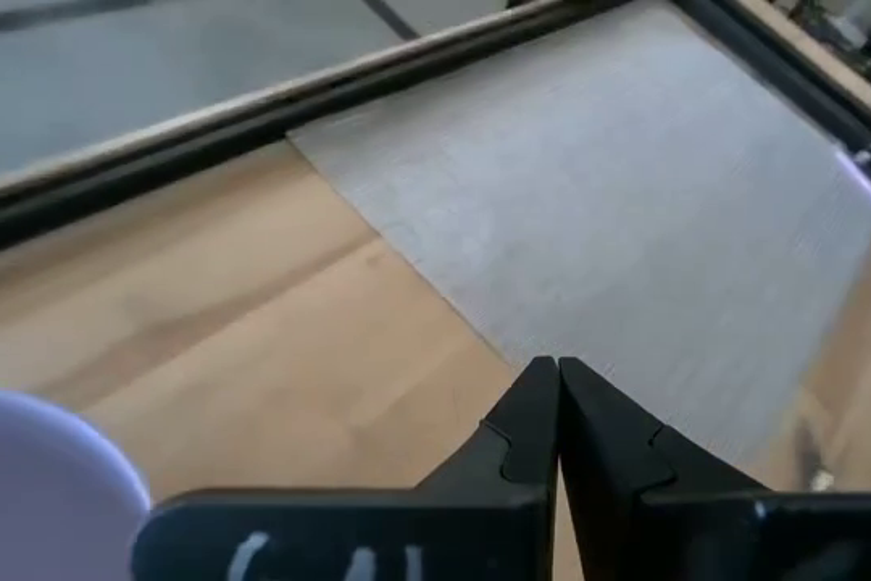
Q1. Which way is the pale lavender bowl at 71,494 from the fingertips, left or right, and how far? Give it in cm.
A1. 16.3 cm left

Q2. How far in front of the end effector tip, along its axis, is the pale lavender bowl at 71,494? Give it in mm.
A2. 47 mm

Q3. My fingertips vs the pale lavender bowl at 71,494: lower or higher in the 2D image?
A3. higher

